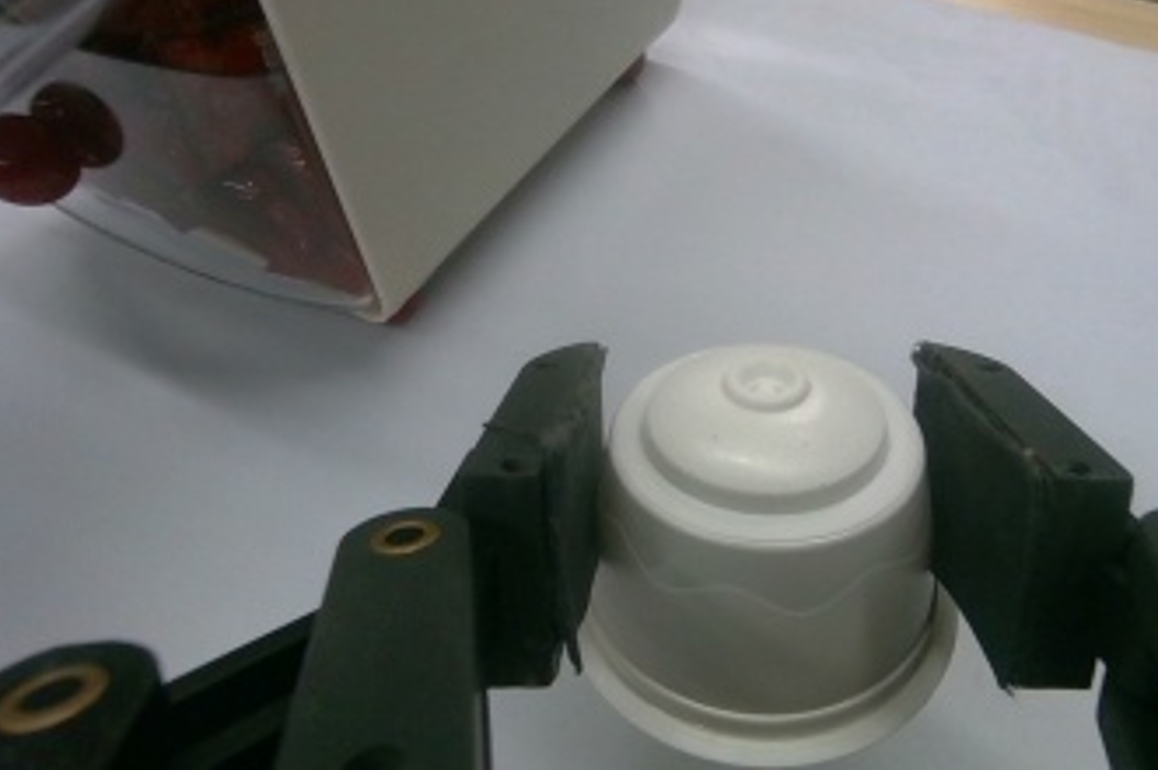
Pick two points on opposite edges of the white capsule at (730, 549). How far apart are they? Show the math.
True span ≈ 3.9 cm
Edges: (606, 532), (932, 578)
Span in the image = √((932 - 606)² + (578 - 532)²) = 329 px
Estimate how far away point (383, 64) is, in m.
0.142
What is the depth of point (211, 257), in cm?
17.5
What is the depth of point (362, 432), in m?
0.176
